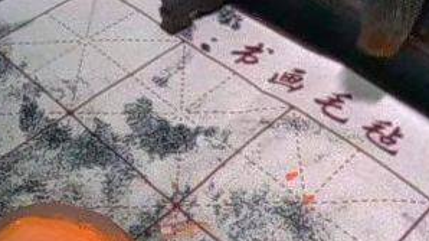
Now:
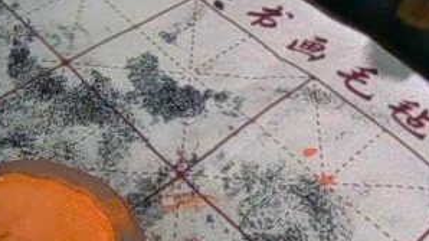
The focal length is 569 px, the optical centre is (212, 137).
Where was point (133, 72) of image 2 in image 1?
[130, 116]
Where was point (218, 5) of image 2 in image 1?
[204, 47]
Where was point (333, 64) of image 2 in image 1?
[310, 93]
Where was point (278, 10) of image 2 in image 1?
[259, 47]
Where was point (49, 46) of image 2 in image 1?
[55, 99]
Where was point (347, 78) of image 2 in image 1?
[324, 105]
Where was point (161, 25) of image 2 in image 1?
[154, 70]
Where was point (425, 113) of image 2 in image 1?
[397, 130]
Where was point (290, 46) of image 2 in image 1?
[271, 80]
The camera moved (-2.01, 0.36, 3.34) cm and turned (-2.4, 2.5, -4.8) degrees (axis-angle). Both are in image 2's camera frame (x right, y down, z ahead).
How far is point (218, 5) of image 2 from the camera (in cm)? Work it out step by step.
In image 1: (204, 47)
Lens distortion: small
Without the rotation = (204, 47) rotated by (2.4, -2.5, 4.8) degrees = (188, 21)
Parallax in x = 188 - 218 = -30 px
Pixels from centre = 188 - 212 = -24 px
Depth = (focal length × move right - pixels from centre × move ahead) / parallax = (569 × (-2.01) - (-24) × 3.34) / (-30) = (-1143.69 - (-80.16)) / (-30) = -1063.53 / (-30) = 35.5 cm
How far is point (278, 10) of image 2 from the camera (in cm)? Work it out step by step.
In image 1: (259, 47)
Lens distortion: small
Without the rotation = (259, 47) rotated by (2.4, -2.5, 4.8) degrees = (243, 26)
Parallax in x = 243 - 278 = -35 px
Pixels from centre = 243 - 212 = 31 px
Depth = (focal length × move right - pixels from centre × move ahead) / parallax = (569 × (-2.01) - 31 × 3.34) / (-35) = (-1143.69 - 103.54) / (-35) = -1247.23 / (-35) = 35.6 cm
